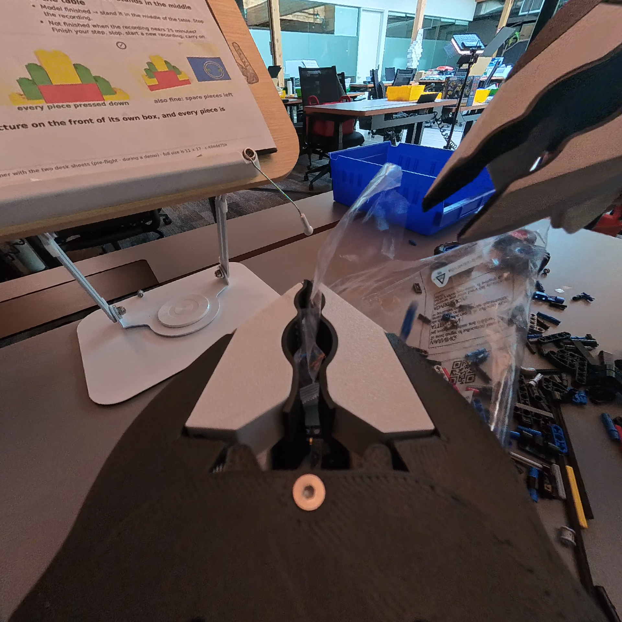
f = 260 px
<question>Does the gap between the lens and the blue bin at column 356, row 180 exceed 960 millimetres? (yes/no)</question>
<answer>No</answer>
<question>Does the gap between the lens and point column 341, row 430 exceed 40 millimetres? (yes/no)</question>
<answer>Yes</answer>
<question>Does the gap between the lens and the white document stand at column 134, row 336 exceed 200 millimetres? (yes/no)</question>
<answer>Yes</answer>
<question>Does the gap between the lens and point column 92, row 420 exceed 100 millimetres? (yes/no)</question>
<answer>Yes</answer>
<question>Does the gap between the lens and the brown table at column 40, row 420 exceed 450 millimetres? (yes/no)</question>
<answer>No</answer>
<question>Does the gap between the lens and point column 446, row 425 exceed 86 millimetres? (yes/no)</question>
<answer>No</answer>
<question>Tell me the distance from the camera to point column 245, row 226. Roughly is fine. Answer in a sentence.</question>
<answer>The camera depth at point column 245, row 226 is 545 millimetres.</answer>
